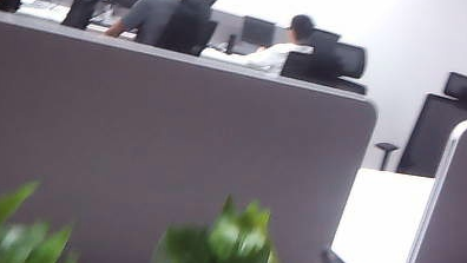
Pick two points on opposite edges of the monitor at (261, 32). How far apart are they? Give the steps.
True size ≈ 26.5 cm
Opposite edges: (242, 28), (274, 35)
Apparent size = √((274 − 242)² + (35 − 28)²) = 33 px
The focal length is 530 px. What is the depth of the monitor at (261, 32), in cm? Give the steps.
Distance = focal length × true size ÷ apparent size = 530 × 26.5 ÷ 33 = 425.6 cm
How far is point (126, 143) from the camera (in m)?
0.658
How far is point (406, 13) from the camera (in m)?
4.349
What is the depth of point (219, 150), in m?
0.713
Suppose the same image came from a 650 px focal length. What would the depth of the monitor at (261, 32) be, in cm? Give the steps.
Distance = focal length × true size ÷ apparent size = 650 × 26.5 ÷ 33 = 522.0 cm
